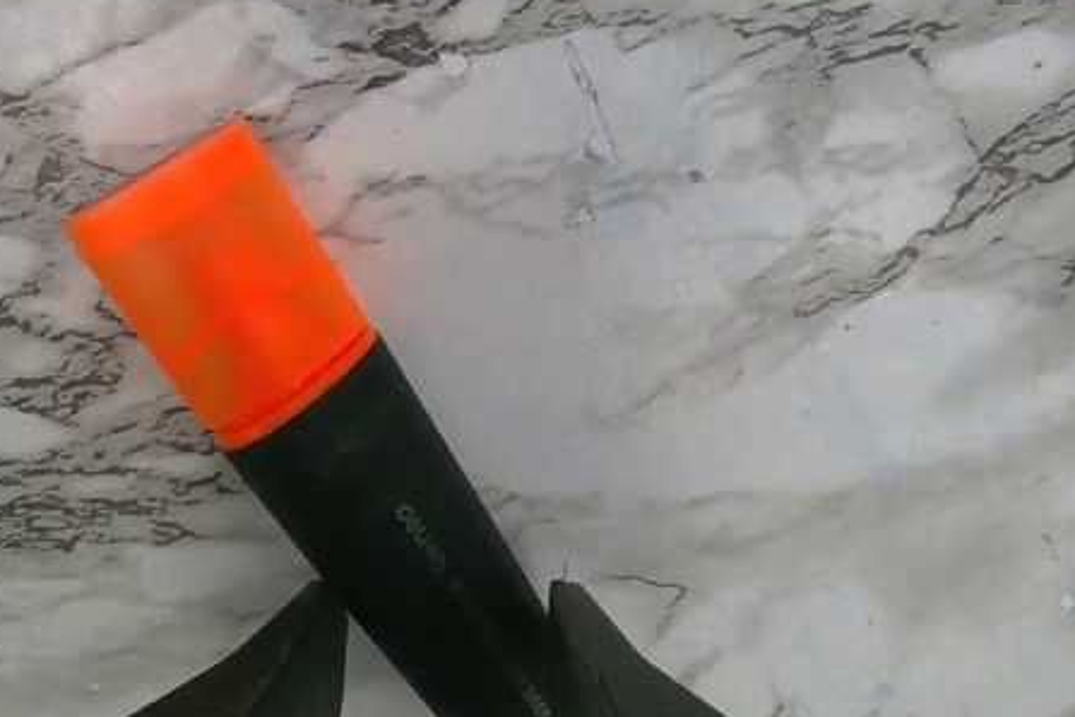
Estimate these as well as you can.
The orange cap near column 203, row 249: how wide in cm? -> 2.5 centimetres.
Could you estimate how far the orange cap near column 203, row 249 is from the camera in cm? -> 11.1 centimetres.
